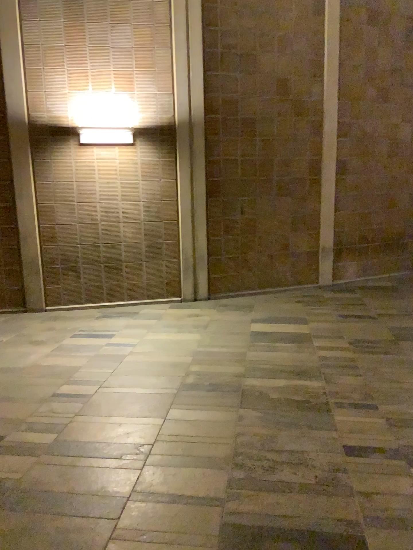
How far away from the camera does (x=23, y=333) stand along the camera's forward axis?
4652mm

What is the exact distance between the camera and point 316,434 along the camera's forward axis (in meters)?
2.65

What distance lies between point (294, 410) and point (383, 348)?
147 centimetres

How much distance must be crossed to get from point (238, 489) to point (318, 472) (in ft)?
1.40

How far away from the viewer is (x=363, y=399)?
10.0ft

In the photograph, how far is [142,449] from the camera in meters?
2.55

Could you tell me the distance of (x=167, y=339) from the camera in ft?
14.5

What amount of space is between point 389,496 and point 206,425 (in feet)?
3.57

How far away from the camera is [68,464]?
2.42 m

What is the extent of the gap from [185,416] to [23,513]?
3.62 ft

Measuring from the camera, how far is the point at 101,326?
485cm

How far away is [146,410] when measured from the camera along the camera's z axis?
3.00 m

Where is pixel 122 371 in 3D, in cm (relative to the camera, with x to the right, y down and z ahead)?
(-66, 82, 365)

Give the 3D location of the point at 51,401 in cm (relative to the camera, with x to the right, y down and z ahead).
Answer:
(-106, 92, 315)

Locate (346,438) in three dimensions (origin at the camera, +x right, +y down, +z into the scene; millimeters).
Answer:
(799, 963, 2594)

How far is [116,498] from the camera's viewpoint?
2143 mm

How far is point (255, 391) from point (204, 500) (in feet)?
3.97
